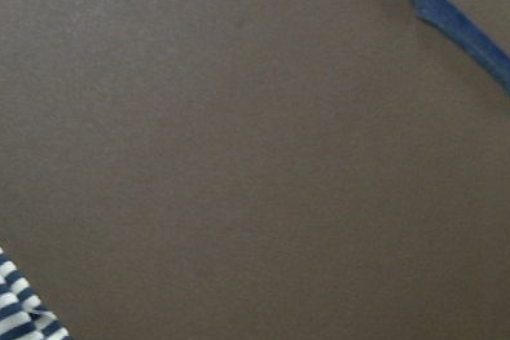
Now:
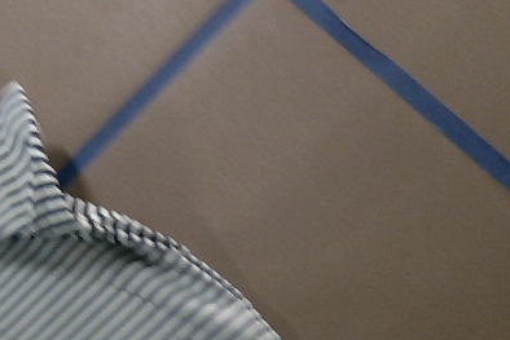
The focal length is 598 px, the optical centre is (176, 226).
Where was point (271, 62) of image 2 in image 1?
out of view
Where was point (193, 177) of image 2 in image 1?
out of view
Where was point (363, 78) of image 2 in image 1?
out of view
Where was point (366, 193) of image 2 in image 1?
out of view
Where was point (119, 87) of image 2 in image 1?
out of view
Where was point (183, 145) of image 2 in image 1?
out of view
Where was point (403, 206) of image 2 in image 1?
out of view
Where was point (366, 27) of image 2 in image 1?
out of view
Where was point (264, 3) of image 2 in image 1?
out of view
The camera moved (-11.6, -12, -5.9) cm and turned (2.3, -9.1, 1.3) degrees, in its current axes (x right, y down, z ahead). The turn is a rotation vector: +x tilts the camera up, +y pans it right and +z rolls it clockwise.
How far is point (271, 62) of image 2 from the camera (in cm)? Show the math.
In image 1: out of view, so can't triangulate
Depth: about 29.0 cm
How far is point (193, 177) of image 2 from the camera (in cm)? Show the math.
In image 1: out of view, so can't triangulate
Depth: about 29.0 cm
